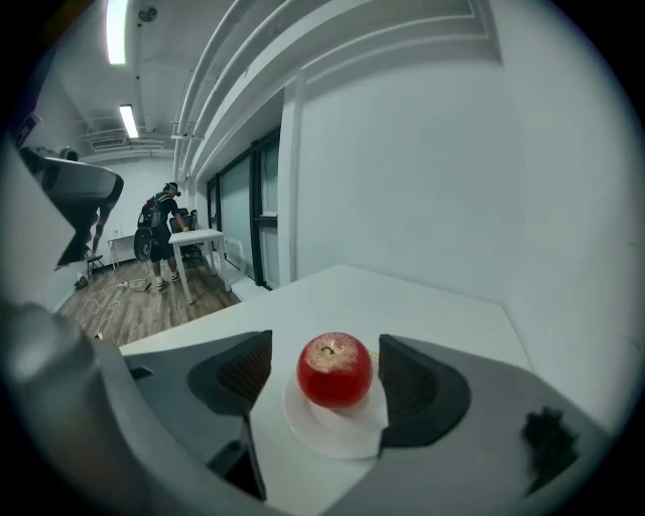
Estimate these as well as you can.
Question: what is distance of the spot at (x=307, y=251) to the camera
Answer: approx. 77.3cm

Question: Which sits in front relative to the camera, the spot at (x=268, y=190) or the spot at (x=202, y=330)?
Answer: the spot at (x=202, y=330)

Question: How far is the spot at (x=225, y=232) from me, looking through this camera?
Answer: approx. 246.6cm

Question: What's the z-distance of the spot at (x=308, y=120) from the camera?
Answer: approx. 60.6cm

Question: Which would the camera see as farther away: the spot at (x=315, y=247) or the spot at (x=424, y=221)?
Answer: the spot at (x=315, y=247)

